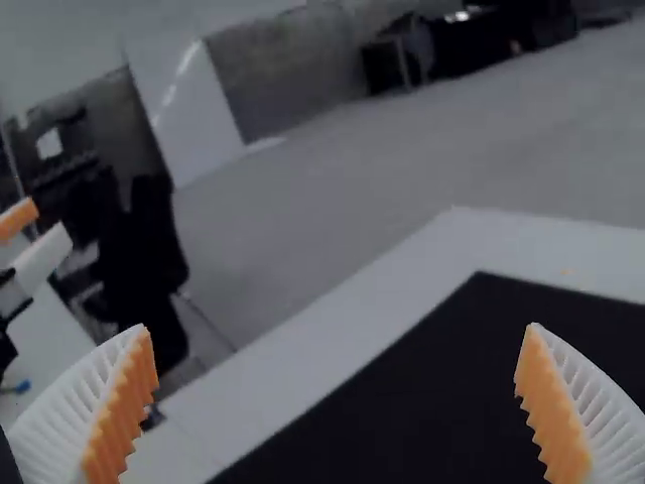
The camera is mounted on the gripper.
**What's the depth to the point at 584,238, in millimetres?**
About 944 mm from the camera.

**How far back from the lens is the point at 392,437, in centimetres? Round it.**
Roughly 63 cm.

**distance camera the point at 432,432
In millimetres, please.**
The camera is 623 mm from the point at 432,432.

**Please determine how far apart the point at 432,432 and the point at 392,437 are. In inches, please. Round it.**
Straight line: 2 in.

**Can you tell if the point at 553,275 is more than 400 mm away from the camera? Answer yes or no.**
Yes.

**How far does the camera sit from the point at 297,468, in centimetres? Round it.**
About 62 cm from the camera.

